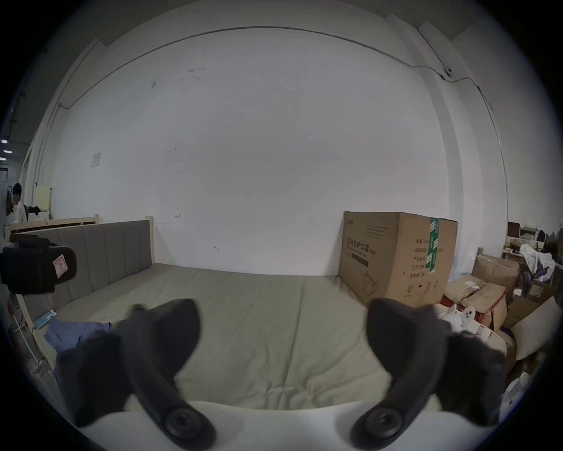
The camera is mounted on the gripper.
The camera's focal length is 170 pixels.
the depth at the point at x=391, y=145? 44.9 in
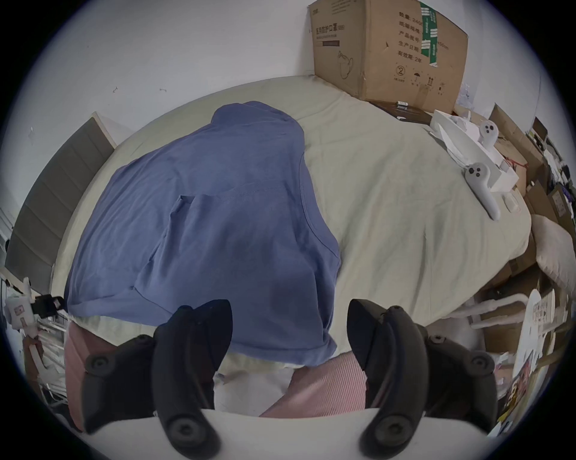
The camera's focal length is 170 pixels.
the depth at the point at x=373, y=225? 7.3 in
